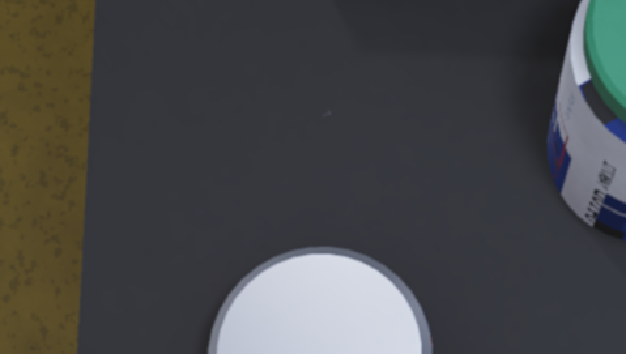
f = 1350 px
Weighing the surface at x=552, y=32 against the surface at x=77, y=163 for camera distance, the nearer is the surface at x=552, y=32.
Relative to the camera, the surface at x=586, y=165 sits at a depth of 48.6 cm.
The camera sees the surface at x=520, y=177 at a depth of 55.3 cm.
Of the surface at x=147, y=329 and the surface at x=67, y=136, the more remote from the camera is the surface at x=67, y=136.
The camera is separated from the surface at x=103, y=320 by 55.2 cm.
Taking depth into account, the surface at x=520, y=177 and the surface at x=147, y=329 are 16.5 cm apart.
